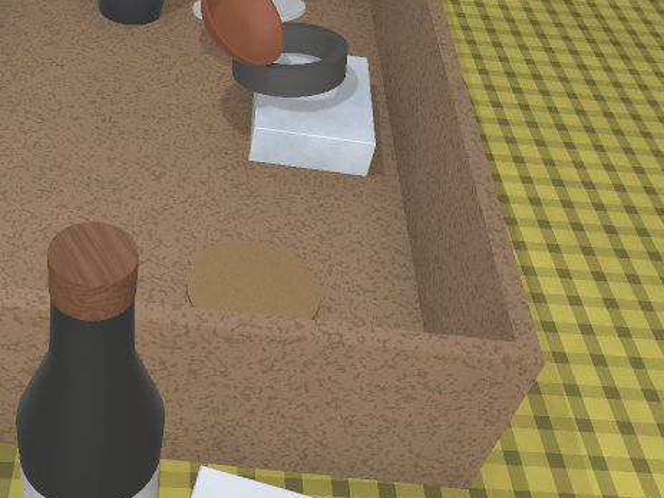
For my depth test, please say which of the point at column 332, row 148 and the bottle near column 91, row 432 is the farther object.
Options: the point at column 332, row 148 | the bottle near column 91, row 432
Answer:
the point at column 332, row 148
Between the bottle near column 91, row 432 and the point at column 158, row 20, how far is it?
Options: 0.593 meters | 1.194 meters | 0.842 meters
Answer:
0.593 meters
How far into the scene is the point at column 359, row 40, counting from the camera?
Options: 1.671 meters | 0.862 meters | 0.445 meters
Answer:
0.862 meters
